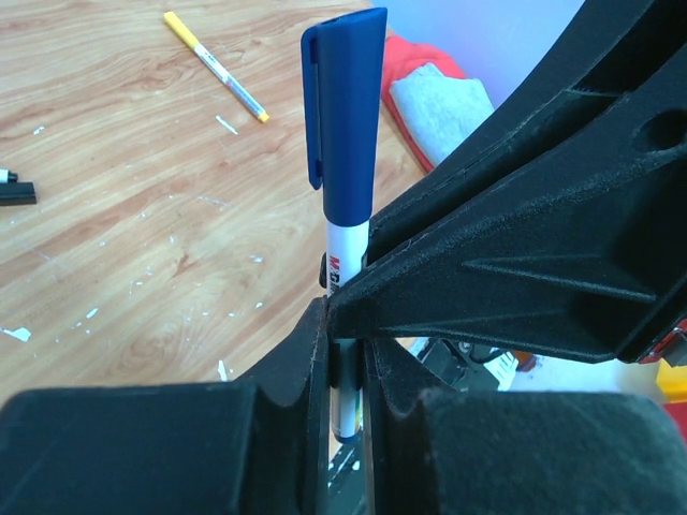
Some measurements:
A horizontal scan of the image sees the dark blue pen cap near (341,48) before the yellow pen near (173,20). At which edge, right or left, does the scan finish?
=> Left.
If the yellow pen near (173,20)'s image x-coordinate (increasing rightward) were mistakenly reported using the dark blue pen cap near (341,48)'s, would the value be too small or too large?
=> Too large.
